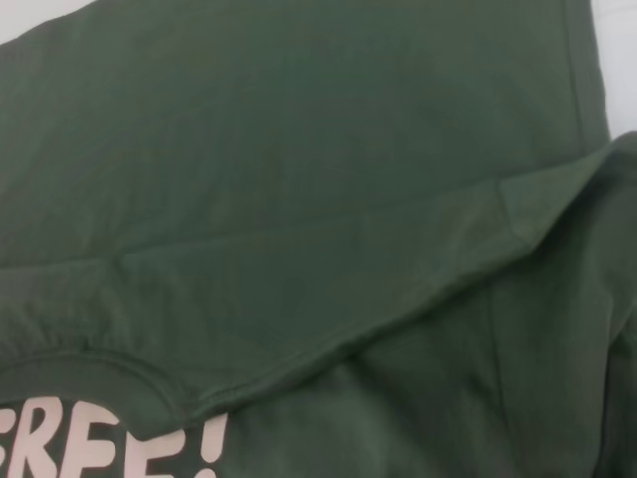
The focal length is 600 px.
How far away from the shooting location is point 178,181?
34.8cm

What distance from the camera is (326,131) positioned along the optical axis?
12.33 inches

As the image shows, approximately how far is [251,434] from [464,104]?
0.582 feet

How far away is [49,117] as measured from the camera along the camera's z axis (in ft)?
1.44

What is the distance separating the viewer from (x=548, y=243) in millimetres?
234

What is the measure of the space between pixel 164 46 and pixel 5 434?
258 millimetres

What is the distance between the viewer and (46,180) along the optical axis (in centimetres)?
40.8

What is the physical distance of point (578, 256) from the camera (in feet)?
0.74

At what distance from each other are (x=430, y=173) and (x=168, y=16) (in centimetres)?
24.9

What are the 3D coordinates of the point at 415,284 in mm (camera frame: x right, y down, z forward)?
(38, 18, 254)

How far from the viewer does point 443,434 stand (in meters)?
0.23

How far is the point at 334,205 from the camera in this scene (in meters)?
0.29

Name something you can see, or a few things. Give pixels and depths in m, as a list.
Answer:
- letters (101, 442): 0.296 m

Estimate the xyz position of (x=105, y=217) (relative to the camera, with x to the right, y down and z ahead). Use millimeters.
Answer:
(-132, -14, 365)

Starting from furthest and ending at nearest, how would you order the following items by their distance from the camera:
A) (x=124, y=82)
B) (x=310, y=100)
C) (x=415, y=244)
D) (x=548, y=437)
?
(x=124, y=82)
(x=310, y=100)
(x=415, y=244)
(x=548, y=437)

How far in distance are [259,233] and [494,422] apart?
0.14 metres

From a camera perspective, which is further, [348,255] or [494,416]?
[348,255]

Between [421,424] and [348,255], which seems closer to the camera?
[421,424]
